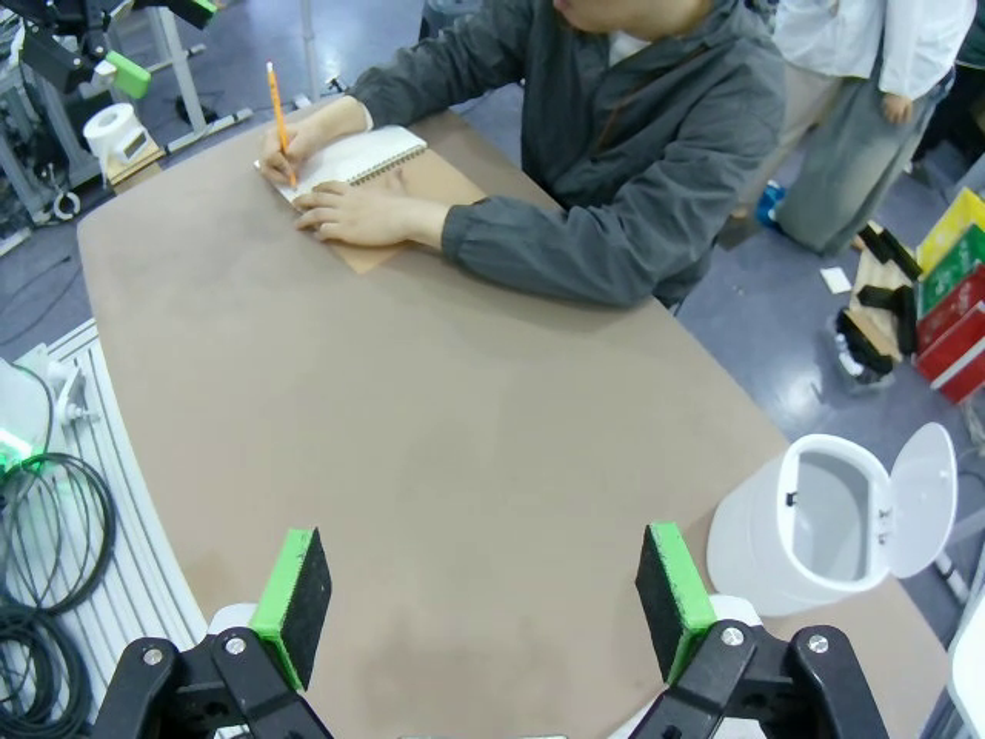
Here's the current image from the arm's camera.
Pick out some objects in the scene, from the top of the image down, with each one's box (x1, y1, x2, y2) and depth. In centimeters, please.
spiral notebook: [277, 126, 428, 200]; 72.5 cm
yellow box: [917, 188, 985, 274]; 194.3 cm
green box: [919, 225, 985, 317]; 160.6 cm
red box: [917, 265, 985, 353]; 150.0 cm
red box: [916, 300, 985, 403]; 162.0 cm
white trash bin: [708, 423, 957, 616]; 47.7 cm

